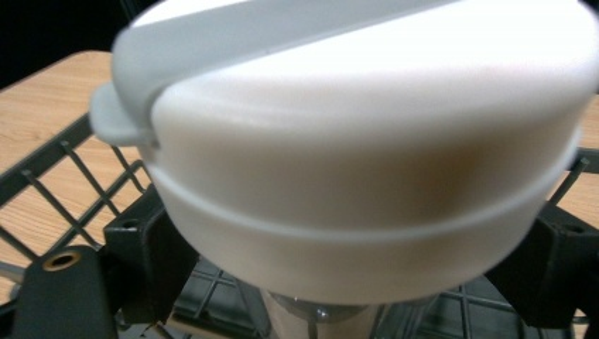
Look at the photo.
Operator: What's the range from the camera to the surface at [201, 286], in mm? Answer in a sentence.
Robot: Looking through the camera, the surface at [201, 286] is about 171 mm away.
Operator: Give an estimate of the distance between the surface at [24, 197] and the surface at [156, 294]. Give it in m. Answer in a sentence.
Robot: The segment joining the surface at [24, 197] and the surface at [156, 294] has a length of 0.272 m.
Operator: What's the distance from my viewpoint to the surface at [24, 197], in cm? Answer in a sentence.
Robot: From where the picture was taken, the surface at [24, 197] is about 25.4 cm away.
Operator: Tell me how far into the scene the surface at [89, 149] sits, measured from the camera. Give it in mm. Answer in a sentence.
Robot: The surface at [89, 149] appears at a camera distance of 298 mm.
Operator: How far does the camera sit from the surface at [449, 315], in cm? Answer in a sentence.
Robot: From the lens, the surface at [449, 315] is about 15.4 cm away.
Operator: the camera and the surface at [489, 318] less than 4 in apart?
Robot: No.
